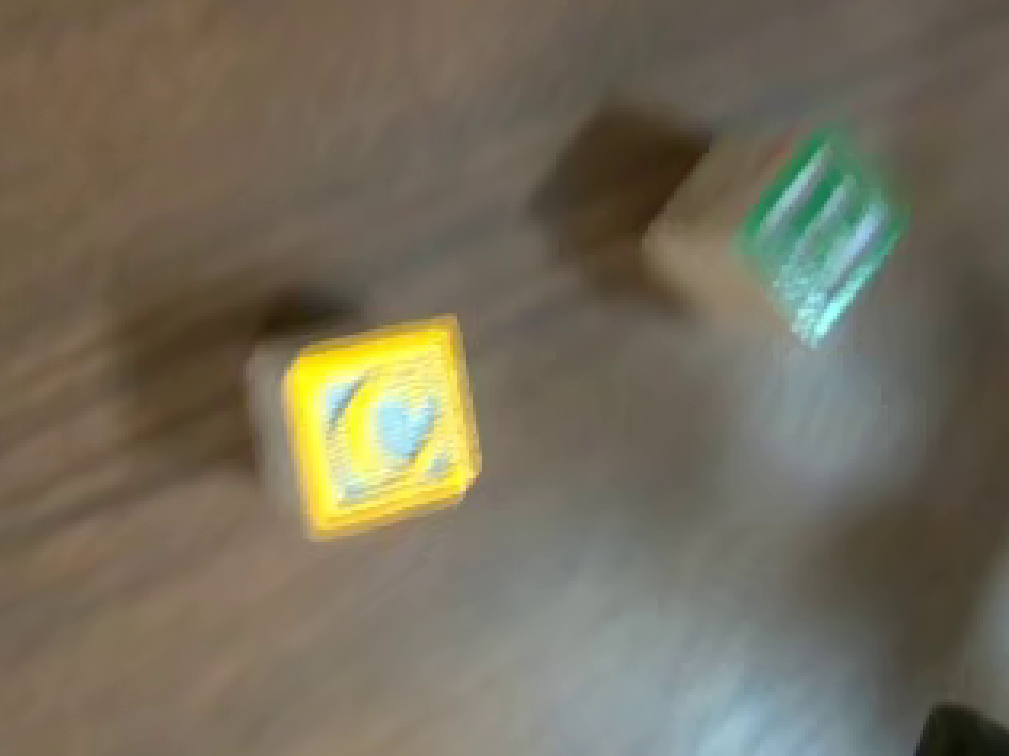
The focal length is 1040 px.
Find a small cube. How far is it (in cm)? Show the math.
Pixel: (780, 228)
Edges: (700, 169), (858, 293)
Apparent span = √((858 - 700)² + (293 - 169)²) = 201 px
Real span ≈ 4.0 cm
Distance = focal length × real span / apparent span = 1040 × 4.0 / 201 = 20.7 cm
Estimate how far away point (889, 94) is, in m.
0.23
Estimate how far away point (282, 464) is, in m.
0.20
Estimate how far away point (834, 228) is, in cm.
19.9
